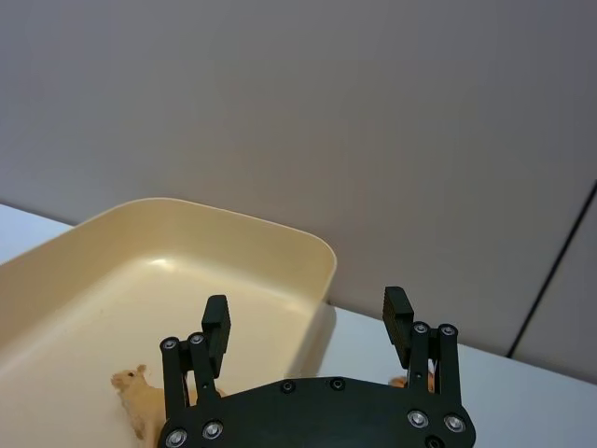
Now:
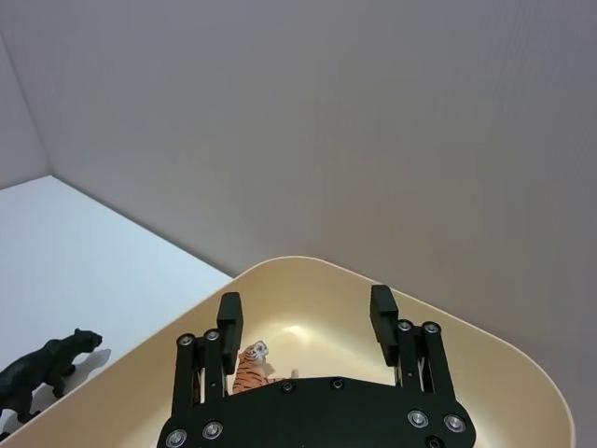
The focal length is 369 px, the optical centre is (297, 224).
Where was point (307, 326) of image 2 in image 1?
[173, 258]
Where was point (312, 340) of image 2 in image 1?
[177, 268]
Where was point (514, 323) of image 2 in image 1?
[309, 218]
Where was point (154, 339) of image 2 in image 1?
[29, 256]
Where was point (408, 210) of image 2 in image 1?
[232, 145]
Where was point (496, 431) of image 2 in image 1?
[308, 298]
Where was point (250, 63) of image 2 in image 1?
[103, 37]
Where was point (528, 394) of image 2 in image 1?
[320, 262]
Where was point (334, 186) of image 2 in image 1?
[180, 134]
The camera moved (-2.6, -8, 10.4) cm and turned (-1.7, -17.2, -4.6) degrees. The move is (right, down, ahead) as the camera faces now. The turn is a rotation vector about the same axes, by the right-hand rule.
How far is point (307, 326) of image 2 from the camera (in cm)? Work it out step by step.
Match in image 1: (173, 258)
Lens distortion: small
Without the rotation = (173, 258) rotated by (1.7, 17.2, 4.6) degrees = (286, 240)
Shift in y = 240 - 326 = -86 px
Pixels from centre = 240 - 224 = 16 px
Depth = (focal length * move down - pixels from centre * move ahead) / shift = (369 * (-8) - 16 * 10.4) / (-86) = (-2952 - 166.4) / (-86) = -3118.4 / (-86) = 36.3 cm
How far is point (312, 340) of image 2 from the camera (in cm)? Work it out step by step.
Match in image 1: (177, 268)
Lens distortion: small
Without the rotation = (177, 268) rotated by (1.7, 17.2, 4.6) degrees = (289, 250)
Shift in y = 250 - 340 = -90 px
Pixels from centre = 250 - 224 = 26 px
Depth = (focal length * move down - pixels from centre * move ahead) / shift = (369 * (-8) - 26 * 10.4) / (-90) = (-2952 - 270.4) / (-90) = -3222.4 / (-90) = 35.8 cm
